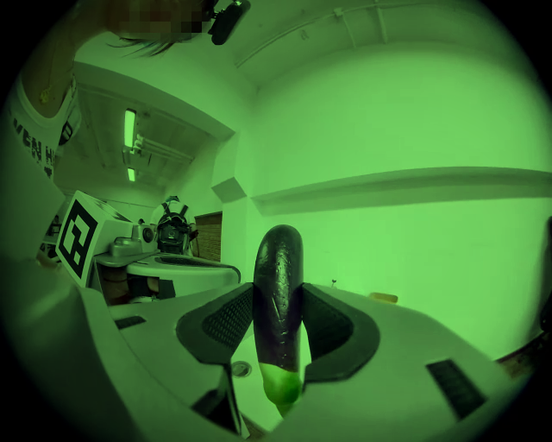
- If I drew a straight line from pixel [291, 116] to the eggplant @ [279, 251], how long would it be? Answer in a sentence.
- That's roughly 55.0 in.
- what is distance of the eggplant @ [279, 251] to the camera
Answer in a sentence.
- The depth is 4.4 in.
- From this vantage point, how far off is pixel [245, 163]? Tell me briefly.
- Maybe 47.2 in.
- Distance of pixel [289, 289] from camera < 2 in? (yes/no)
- No.
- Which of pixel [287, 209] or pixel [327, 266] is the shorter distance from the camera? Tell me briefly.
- pixel [327, 266]
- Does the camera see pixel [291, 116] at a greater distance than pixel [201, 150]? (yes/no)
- No.
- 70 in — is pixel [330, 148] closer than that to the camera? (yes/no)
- Yes.
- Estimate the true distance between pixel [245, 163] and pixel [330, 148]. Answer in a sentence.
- It comes to 31.2 in.
